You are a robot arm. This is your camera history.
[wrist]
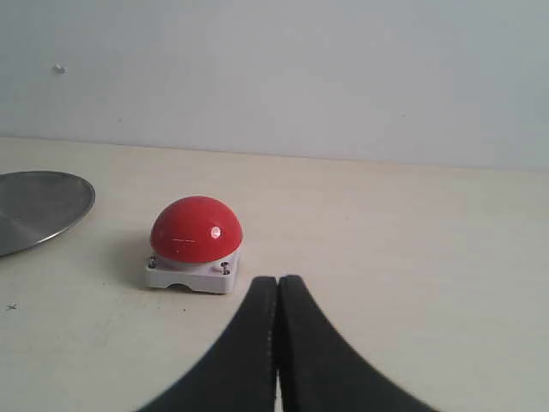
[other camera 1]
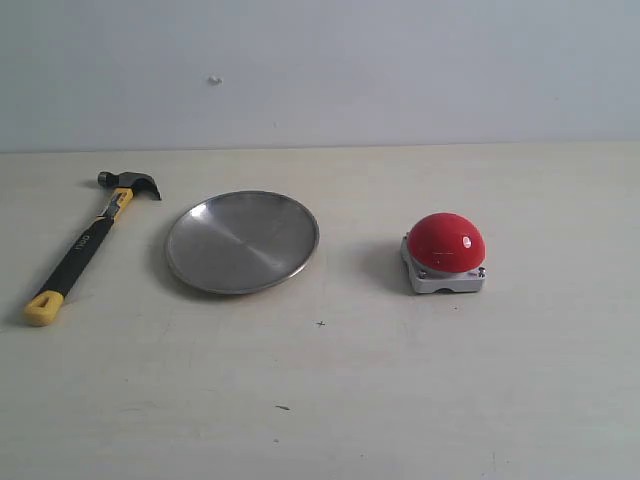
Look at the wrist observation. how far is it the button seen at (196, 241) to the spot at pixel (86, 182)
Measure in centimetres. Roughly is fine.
27 cm
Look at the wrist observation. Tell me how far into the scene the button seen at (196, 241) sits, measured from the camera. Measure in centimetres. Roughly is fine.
39 cm
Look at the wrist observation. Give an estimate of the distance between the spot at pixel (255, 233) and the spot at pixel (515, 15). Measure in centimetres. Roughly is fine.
46 cm
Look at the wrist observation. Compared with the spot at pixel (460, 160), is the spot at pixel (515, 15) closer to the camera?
yes
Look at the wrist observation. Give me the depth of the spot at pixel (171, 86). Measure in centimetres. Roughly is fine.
69 cm
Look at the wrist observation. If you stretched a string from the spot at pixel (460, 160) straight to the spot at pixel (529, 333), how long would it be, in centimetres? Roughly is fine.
37 cm
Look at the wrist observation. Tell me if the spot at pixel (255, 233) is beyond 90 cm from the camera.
no
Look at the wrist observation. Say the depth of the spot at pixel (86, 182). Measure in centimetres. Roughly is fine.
57 cm
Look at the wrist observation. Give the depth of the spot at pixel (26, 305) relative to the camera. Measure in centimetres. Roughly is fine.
40 cm
